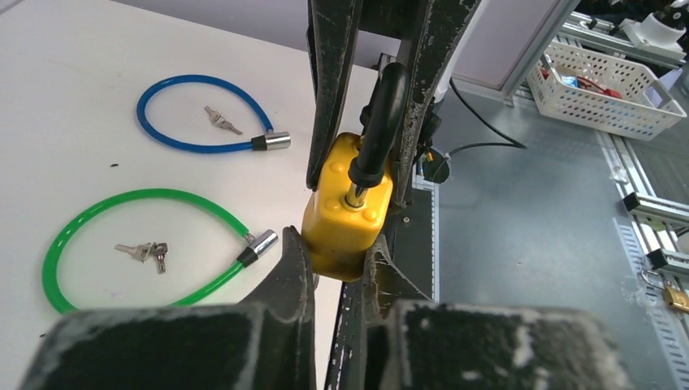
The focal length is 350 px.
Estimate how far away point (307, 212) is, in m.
0.126
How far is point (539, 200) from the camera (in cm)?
61.6
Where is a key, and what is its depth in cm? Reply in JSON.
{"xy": [158, 251], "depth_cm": 43.5}
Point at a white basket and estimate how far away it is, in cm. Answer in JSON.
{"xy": [630, 118], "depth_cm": 74.1}
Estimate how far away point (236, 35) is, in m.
0.734
